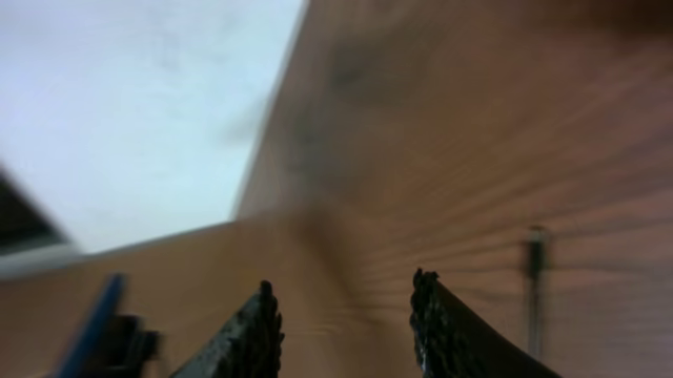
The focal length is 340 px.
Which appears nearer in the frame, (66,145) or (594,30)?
(594,30)

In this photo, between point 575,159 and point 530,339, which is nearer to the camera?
point 575,159

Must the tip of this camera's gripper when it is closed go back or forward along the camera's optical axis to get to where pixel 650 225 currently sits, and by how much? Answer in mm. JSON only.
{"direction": "forward", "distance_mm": 59}

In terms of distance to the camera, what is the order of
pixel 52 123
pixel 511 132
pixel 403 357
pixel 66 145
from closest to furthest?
pixel 511 132
pixel 403 357
pixel 52 123
pixel 66 145

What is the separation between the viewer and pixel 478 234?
0.237 meters

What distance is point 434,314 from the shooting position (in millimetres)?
81

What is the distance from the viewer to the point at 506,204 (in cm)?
21.4

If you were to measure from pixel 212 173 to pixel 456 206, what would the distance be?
1.776ft

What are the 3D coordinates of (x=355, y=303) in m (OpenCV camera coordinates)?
(0.027, 0.141, 0.412)

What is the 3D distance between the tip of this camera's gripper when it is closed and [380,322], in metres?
0.304

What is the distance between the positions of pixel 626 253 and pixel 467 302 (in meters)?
0.116

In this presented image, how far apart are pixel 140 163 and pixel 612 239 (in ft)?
1.972

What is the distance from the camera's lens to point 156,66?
1.275 feet

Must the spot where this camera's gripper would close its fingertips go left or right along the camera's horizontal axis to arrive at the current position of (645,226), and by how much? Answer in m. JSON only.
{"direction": "right", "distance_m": 0.144}

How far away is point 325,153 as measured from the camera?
0.406 meters

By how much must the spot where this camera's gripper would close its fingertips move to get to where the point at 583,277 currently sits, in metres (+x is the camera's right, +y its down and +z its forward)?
(0.135, 0.014, 0.088)

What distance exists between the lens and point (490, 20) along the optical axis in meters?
0.200

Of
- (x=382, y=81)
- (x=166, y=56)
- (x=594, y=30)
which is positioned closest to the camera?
(x=594, y=30)

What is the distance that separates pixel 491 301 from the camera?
0.780 ft

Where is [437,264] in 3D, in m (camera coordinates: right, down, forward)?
(0.085, 0.063, 0.278)

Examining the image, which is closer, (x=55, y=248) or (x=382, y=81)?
(x=382, y=81)

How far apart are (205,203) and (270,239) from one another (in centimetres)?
22.7

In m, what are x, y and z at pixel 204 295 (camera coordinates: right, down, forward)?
(-0.331, 0.279, 0.874)

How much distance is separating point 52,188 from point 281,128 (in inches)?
14.76

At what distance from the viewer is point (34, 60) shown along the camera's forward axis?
13.03 inches

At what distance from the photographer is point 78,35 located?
0.323 metres

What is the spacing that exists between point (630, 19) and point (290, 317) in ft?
2.065
